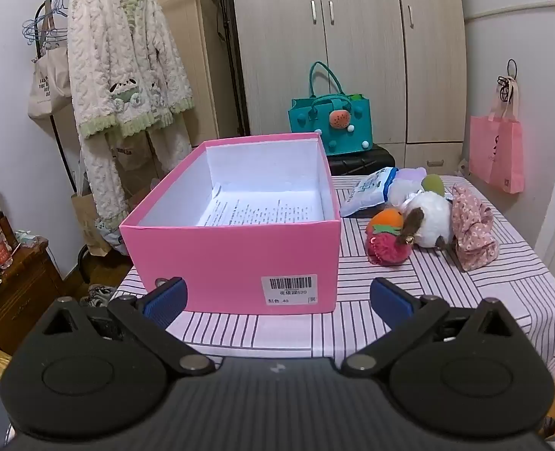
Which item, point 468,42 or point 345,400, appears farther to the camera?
point 468,42

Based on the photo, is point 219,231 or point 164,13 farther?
point 164,13

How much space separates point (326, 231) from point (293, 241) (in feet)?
0.088

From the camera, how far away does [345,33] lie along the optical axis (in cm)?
90.7

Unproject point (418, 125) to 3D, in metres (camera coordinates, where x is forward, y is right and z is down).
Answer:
(1.105, 0.634, -0.441)

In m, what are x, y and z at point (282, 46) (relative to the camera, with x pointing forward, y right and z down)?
(0.939, 0.020, -0.687)

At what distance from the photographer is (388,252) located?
0.297 metres

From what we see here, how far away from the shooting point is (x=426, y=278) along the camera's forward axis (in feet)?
0.945

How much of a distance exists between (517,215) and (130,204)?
156.4 cm

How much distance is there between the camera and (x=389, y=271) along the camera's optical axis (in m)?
0.308

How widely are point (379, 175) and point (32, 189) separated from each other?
1.383 meters

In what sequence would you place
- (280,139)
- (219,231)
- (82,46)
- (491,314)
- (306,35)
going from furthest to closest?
(306,35)
(82,46)
(280,139)
(219,231)
(491,314)

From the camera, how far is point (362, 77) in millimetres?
1003

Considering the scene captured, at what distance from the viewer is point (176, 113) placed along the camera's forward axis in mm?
1106

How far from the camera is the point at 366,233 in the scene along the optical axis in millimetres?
348

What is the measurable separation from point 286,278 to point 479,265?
9.38 inches

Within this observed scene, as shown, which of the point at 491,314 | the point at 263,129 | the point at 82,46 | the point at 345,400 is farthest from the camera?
the point at 263,129

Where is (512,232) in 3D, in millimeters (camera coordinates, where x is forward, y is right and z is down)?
(330, 365, 15)

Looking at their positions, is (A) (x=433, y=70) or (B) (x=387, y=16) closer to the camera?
(B) (x=387, y=16)

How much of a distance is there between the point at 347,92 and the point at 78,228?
1.456 metres

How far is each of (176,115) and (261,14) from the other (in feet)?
1.827

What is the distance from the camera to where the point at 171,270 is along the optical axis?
0.252 meters

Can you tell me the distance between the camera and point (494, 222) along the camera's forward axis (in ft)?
1.172
